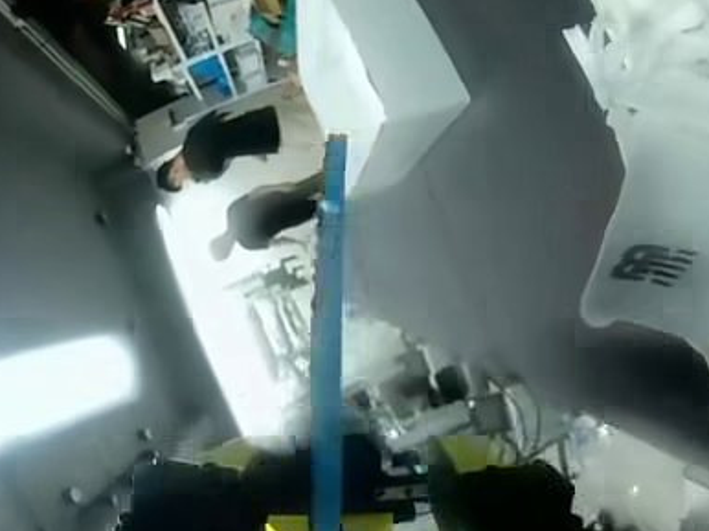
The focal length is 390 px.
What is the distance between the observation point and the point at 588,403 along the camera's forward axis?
13.97 inches

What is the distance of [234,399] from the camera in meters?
4.37

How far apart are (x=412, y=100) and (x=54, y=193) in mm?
3878

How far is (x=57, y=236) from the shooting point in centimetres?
281.0

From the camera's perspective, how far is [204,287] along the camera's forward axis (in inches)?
175.82

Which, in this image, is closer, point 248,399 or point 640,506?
point 640,506

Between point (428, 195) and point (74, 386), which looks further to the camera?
point (74, 386)

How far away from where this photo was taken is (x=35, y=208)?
2515 mm

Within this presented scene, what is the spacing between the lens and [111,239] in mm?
3905

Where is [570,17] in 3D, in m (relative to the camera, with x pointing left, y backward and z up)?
(-0.149, -0.199, 0.177)

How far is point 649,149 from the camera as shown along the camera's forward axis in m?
0.10

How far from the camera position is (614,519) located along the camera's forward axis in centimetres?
141.9

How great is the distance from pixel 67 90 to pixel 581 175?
4.48m

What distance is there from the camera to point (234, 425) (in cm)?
433.8

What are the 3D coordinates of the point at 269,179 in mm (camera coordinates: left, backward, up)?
(1059, -4678, 1082)

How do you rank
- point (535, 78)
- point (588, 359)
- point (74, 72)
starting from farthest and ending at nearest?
point (74, 72)
point (588, 359)
point (535, 78)

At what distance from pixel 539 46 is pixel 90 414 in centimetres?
337.5

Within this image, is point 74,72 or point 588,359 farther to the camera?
point 74,72

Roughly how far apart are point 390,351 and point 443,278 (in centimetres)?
354.2

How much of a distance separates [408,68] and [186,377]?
4.69 metres

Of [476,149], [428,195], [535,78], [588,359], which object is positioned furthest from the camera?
[428,195]

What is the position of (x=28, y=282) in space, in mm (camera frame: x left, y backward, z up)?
(2532, -2226, -71)

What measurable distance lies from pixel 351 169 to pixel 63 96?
13.278 feet
